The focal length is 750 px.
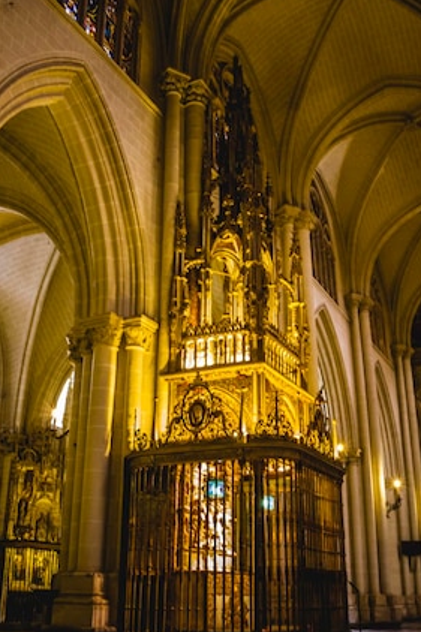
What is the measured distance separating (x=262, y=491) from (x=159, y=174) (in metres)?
7.78

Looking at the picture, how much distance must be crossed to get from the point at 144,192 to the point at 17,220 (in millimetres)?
10264

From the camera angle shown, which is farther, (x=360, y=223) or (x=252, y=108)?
(x=360, y=223)

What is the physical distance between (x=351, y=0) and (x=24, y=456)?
1746 cm

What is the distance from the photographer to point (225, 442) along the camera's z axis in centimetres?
1187

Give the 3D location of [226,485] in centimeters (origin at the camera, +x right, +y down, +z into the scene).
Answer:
(27, 273, 1222)

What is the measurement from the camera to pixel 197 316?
15105mm

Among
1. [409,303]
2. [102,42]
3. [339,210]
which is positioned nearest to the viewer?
[102,42]

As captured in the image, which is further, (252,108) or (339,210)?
(339,210)

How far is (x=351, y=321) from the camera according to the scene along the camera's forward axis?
2761 cm

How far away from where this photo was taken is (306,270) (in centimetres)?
2135

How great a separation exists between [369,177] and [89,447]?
16.8 m

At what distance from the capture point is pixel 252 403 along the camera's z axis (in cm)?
1375

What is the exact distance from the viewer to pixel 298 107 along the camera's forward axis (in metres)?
21.9

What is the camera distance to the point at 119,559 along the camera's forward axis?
12754 millimetres

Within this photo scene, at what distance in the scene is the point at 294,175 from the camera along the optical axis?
22.1 m

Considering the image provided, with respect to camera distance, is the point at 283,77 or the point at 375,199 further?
the point at 375,199

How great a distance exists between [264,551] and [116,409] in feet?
14.1

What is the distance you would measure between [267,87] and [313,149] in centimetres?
230

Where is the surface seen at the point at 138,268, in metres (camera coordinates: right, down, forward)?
(-1.45, -0.95, 15.15)

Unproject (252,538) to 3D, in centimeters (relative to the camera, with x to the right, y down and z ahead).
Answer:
(61, 325, 1114)

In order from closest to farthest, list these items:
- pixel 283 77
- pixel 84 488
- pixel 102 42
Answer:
1. pixel 84 488
2. pixel 102 42
3. pixel 283 77

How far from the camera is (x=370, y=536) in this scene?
79.4ft
